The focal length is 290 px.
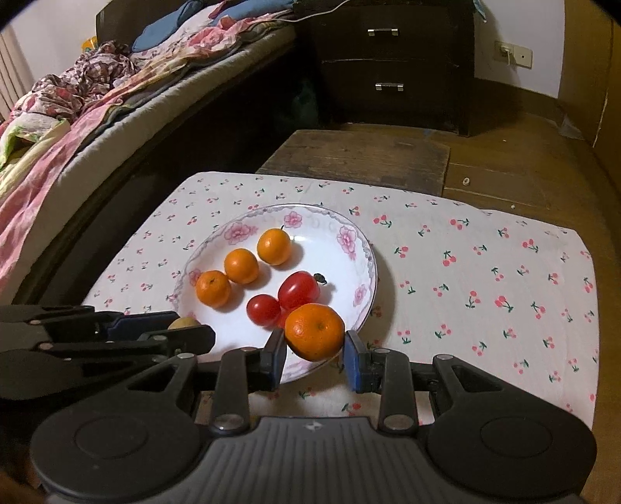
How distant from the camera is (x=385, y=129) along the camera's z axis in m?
0.908

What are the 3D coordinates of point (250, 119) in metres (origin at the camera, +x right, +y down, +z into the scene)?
(-0.164, -0.388, 0.666)

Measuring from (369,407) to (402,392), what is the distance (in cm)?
14.4

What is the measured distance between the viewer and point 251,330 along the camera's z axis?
0.815ft

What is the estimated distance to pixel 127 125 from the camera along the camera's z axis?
1.193ft

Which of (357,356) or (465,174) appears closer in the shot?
(357,356)

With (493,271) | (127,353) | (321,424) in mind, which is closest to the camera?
(321,424)

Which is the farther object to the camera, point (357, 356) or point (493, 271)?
point (493, 271)

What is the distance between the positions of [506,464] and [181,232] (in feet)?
1.313

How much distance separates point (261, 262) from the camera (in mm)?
291

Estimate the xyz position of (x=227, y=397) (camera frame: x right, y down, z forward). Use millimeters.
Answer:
(-22, 33, 67)

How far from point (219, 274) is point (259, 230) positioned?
72 millimetres

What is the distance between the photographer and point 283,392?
21.5cm

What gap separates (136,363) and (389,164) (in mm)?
385

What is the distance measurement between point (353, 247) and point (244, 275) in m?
0.103

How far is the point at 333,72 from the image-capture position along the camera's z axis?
0.815 metres

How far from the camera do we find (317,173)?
0.400m

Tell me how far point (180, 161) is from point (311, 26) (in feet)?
2.147

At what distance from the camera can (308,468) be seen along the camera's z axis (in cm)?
4.3

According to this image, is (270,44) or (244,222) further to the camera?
(270,44)

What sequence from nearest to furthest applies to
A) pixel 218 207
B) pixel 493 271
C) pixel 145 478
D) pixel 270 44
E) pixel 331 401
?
pixel 145 478 → pixel 331 401 → pixel 493 271 → pixel 218 207 → pixel 270 44

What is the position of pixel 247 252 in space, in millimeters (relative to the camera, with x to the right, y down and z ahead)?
(-62, -16, 268)

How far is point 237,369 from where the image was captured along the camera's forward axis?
0.084 meters
